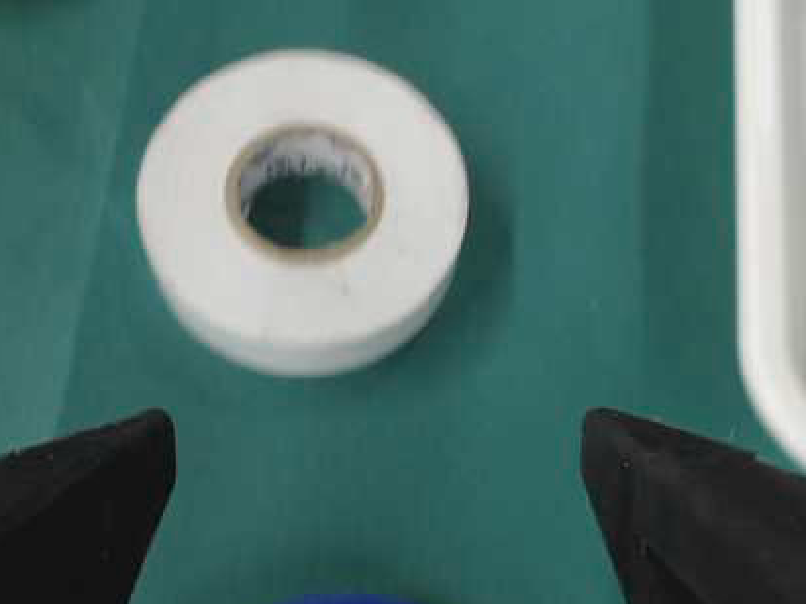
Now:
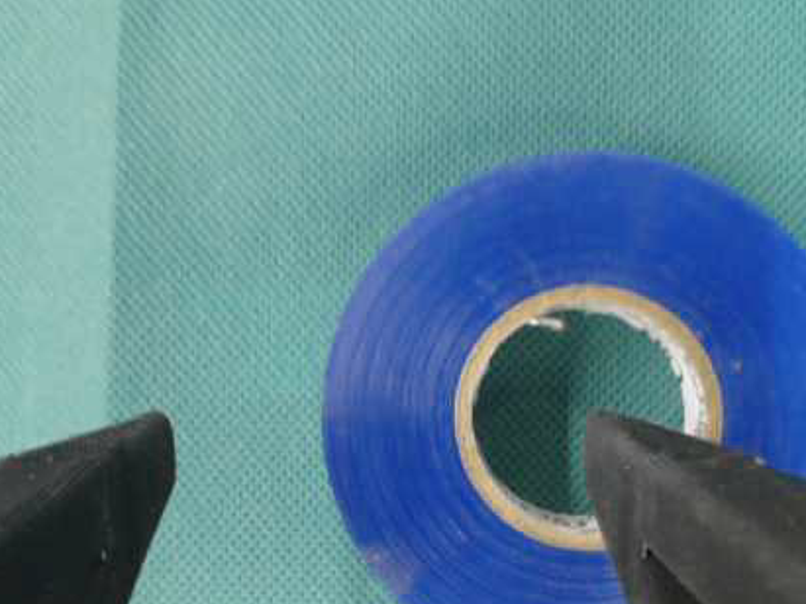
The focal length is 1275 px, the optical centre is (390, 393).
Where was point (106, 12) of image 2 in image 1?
hidden
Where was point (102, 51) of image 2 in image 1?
hidden
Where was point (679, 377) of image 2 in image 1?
out of view
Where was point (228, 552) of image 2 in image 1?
out of view
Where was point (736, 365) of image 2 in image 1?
out of view
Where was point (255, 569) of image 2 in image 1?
out of view
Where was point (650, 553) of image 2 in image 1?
on the gripper
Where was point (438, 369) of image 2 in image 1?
out of view
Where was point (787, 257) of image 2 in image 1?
out of view
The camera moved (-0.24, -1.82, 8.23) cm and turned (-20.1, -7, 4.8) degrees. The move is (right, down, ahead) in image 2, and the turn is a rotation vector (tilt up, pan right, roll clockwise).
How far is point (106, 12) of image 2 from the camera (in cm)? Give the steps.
In image 1: hidden, so can't triangulate
Depth by eye ≈ 20.1 cm
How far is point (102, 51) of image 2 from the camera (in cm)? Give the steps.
In image 1: hidden, so can't triangulate
Depth by eye ≈ 20.1 cm
